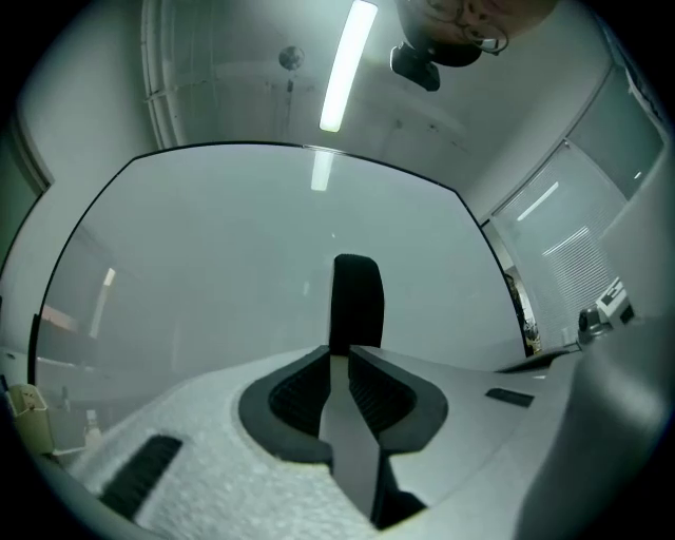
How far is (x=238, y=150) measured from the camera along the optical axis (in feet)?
0.928

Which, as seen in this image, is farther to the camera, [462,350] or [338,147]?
[338,147]

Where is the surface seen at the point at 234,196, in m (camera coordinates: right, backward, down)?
(-0.165, -0.216, -0.116)

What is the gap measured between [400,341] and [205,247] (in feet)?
0.886

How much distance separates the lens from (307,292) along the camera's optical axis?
6.94 inches

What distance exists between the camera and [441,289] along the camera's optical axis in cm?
23.0

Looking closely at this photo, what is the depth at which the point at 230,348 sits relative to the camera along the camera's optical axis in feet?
0.424

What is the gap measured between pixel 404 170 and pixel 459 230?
9.33 inches

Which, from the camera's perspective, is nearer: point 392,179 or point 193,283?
point 193,283

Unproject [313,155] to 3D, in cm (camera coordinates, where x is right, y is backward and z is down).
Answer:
(-5.7, -32.5, -26.7)

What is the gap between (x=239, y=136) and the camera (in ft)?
4.681

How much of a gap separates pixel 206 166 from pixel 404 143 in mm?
2348

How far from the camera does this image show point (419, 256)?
0.818ft

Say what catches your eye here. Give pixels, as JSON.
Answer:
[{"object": "eraser", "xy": [358, 301]}]

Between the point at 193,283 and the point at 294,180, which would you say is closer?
the point at 193,283

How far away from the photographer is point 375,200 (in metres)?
0.292

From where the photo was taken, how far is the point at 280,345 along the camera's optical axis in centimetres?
14.4

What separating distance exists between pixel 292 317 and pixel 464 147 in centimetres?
276.4
